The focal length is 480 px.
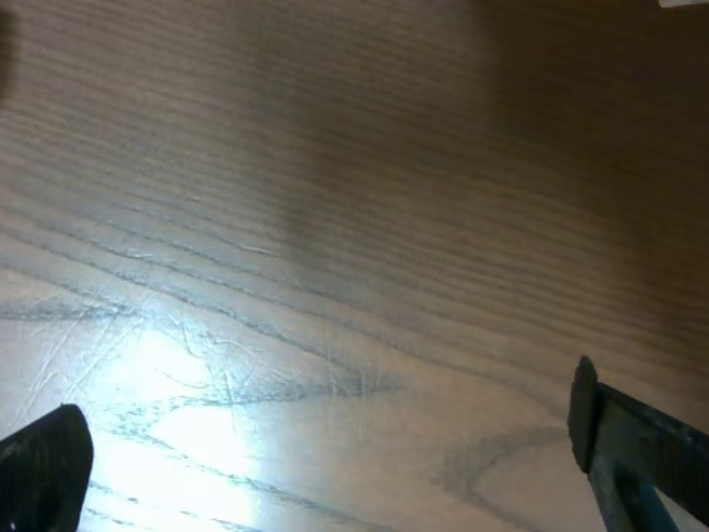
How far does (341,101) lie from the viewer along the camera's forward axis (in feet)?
0.603

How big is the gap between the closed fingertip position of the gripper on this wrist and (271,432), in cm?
11.3

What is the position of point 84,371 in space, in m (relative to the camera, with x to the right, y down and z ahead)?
(-0.109, 0.043, 0.186)

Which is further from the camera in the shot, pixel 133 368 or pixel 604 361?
pixel 604 361

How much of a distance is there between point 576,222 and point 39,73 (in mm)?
217

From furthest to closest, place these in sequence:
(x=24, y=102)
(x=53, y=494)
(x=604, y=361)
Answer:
1. (x=604, y=361)
2. (x=24, y=102)
3. (x=53, y=494)

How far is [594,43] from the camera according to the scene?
7.60 inches

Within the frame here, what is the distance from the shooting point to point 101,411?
18.8 cm

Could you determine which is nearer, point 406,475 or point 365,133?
point 365,133

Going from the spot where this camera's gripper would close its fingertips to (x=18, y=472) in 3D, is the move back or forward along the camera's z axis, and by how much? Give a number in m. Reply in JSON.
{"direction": "back", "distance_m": 0.025}

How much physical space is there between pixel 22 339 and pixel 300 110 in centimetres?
14.2

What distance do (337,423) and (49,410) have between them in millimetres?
118

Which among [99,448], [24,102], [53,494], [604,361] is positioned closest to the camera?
[53,494]

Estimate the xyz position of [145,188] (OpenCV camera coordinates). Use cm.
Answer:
(-8.1, -3.0, 17.9)

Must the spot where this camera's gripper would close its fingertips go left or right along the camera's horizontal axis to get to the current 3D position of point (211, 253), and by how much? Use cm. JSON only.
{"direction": "left", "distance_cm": 4.9}

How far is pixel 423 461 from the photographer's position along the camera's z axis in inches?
8.18

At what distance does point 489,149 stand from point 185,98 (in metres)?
0.120

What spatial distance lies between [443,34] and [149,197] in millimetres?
129

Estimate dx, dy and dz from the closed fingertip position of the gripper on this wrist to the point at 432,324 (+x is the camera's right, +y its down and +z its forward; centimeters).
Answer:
(3.9, -1.0, 10.5)

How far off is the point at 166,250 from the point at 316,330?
6.8cm

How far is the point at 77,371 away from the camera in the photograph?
0.185 m

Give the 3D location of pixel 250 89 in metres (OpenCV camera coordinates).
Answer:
(-0.040, -0.067, 0.179)

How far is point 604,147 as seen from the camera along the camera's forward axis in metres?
0.199

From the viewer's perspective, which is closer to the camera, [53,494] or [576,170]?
[53,494]

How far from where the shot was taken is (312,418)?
19.9cm

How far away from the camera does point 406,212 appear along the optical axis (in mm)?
193

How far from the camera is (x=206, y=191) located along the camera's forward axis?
0.182m
